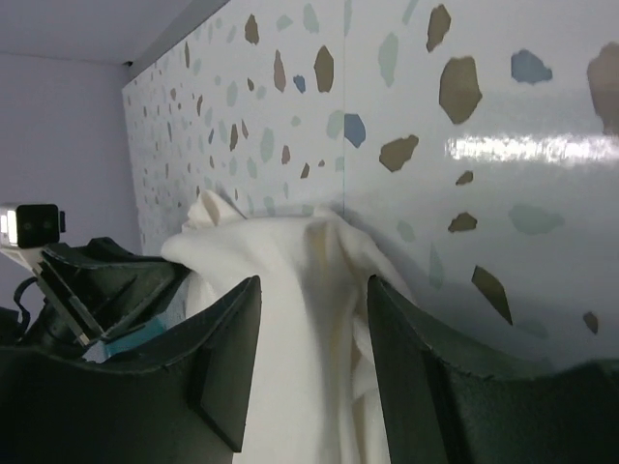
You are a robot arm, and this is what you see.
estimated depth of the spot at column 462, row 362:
0.065 m
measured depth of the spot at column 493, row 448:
0.051 m
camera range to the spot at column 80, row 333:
0.321 m
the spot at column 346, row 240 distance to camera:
0.156 m
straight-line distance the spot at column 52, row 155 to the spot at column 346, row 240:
0.642 m
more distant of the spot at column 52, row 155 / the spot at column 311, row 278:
the spot at column 52, row 155
